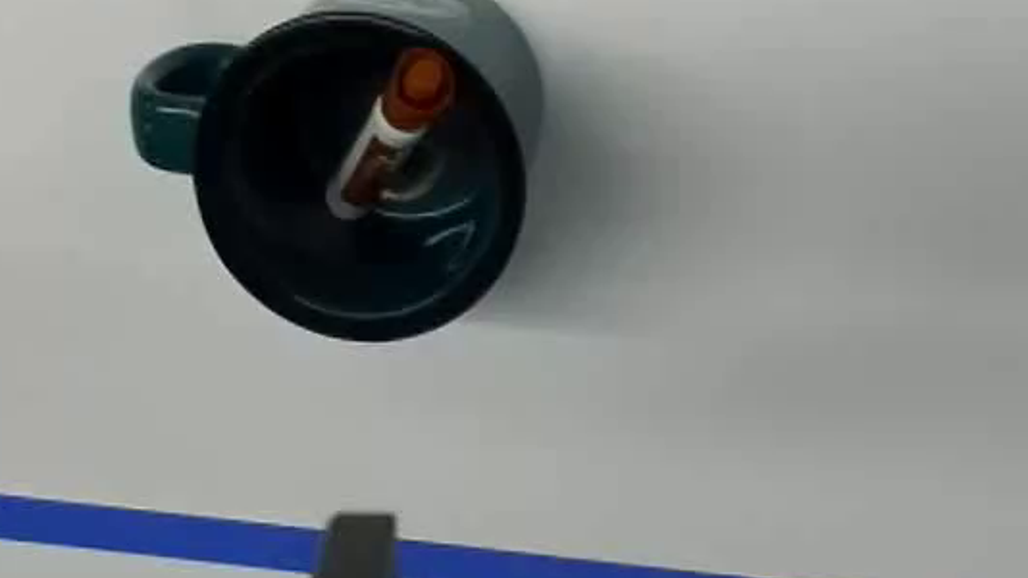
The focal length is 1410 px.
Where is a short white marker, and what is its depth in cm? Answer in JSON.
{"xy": [380, 151], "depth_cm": 42.6}
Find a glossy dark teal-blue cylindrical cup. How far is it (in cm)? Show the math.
Location: (282, 237)
Edges: (300, 15), (427, 332)
Span in the image = √((427 − 300)² + (332 − 15)²) = 341 px
Real span ≈ 10.1 cm
Depth = focal length × real span ÷ span in the image = 1410 × 10.1 ÷ 341 = 41.8 cm
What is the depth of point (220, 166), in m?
0.43
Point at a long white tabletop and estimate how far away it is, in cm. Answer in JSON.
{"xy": [901, 422], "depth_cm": 54.4}
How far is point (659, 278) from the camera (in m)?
0.53
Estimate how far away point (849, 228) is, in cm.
50.8
